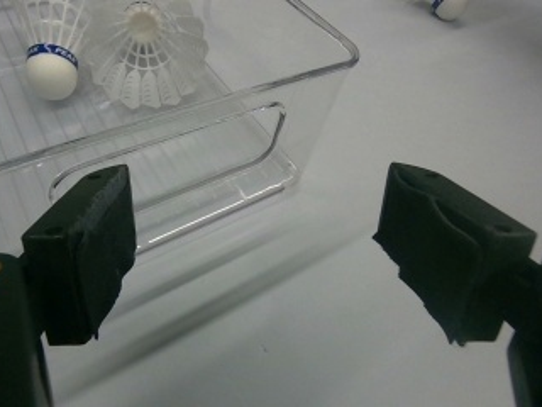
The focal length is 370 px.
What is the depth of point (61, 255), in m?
0.071
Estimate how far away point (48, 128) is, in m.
0.200
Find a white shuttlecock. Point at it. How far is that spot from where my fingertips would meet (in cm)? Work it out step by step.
Where the fingertips would meet: at (248, 187), depth ≈ 10.8 cm
White shuttlecock: at (146, 55), depth ≈ 23.0 cm
Ahead = object depth − fingertip depth = 23.0 − 10.8 = 12.2 cm
Right of the fingertips ≈ -5.9 cm
Down from the fingertips ≈ -8.9 cm
Distance = √(ahead² + right² + down²) = √(12.2² + (-5.9)² + (-8.9)²) = 16.2 cm
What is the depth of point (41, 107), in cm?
20.9
